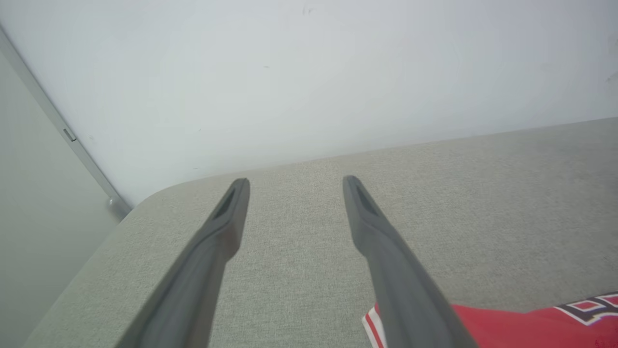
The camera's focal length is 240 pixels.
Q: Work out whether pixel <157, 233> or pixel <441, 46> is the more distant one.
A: pixel <441, 46>
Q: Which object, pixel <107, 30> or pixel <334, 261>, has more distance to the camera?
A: pixel <107, 30>
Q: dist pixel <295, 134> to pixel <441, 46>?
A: 0.39 metres
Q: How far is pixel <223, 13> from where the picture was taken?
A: 0.48 metres
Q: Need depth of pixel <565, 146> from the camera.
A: 0.36 metres
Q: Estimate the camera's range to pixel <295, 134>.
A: 0.62 metres
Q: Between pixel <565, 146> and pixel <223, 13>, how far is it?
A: 0.67 metres
